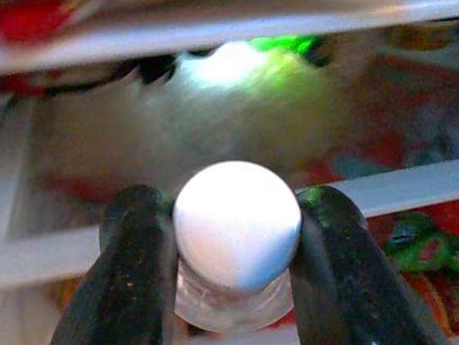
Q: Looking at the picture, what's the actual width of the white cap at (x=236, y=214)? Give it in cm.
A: About 2.8 cm across.
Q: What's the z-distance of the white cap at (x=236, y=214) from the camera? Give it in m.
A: Estimated at 0.089 m.
